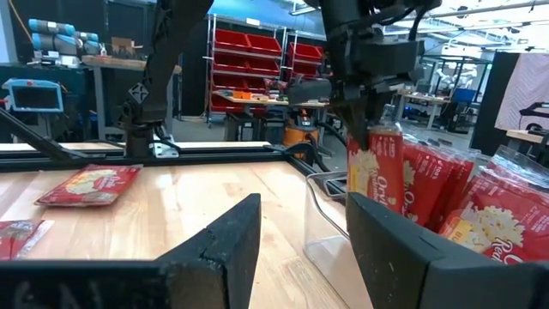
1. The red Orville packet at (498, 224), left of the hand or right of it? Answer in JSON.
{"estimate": "right"}
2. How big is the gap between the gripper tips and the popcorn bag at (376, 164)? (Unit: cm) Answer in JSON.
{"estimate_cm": 26.7}
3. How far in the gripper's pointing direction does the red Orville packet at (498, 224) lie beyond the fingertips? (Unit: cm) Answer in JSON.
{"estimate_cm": 13.1}
